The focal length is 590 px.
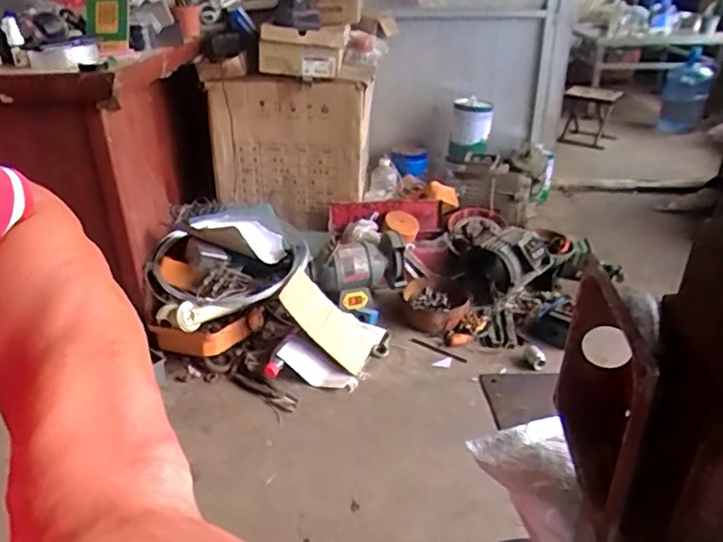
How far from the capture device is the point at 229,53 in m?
1.896

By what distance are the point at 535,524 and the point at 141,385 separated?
0.726ft

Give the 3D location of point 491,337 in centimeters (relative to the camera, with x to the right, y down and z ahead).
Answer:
(35.5, 18.0, 159.6)

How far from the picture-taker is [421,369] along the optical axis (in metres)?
1.533

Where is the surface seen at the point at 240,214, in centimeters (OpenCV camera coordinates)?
(-38.1, -17.9, 184.6)

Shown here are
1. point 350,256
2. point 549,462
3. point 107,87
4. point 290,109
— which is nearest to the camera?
point 549,462

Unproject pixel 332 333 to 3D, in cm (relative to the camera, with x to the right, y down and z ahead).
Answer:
(-7.8, 17.0, 160.2)

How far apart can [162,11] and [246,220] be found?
2.018 feet

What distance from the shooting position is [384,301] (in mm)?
1791

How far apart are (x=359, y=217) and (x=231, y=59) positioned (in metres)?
0.641

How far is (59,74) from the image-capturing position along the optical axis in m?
1.265

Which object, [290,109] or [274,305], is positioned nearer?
[274,305]

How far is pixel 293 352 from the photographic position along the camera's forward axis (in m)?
1.524

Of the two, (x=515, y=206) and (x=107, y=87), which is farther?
(x=515, y=206)

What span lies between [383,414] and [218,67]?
118.3 cm

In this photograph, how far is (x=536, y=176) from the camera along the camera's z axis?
7.083 feet

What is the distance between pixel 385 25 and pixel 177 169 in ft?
3.495

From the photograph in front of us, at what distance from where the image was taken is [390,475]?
1270 millimetres

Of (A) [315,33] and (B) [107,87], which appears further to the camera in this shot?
(A) [315,33]

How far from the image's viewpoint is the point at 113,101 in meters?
1.250

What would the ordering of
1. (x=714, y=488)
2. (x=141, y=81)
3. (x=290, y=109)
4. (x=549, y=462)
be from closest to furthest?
(x=714, y=488) < (x=549, y=462) < (x=141, y=81) < (x=290, y=109)

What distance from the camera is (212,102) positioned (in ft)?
6.176

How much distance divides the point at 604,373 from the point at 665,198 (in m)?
2.226
